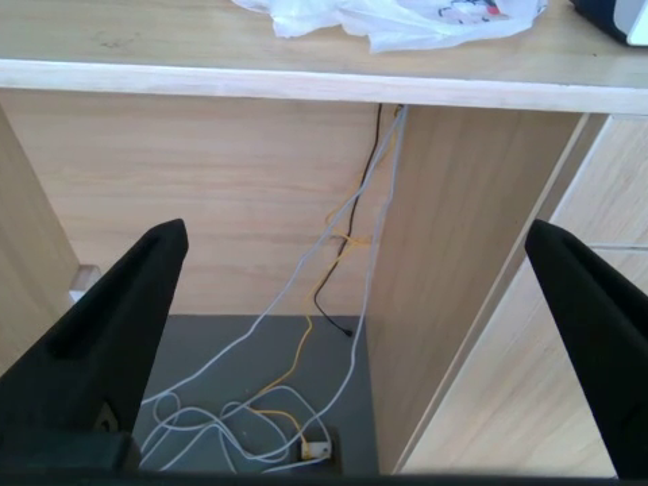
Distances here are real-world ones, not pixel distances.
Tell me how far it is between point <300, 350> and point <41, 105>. 840 millimetres.
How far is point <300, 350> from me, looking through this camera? 1255 millimetres.
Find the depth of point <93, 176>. 981 millimetres.
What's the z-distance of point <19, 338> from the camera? 931 millimetres.
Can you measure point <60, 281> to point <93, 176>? 279 millimetres.
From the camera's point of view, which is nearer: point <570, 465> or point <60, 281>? Point <570, 465>.
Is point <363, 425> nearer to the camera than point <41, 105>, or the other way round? Point <41, 105>.
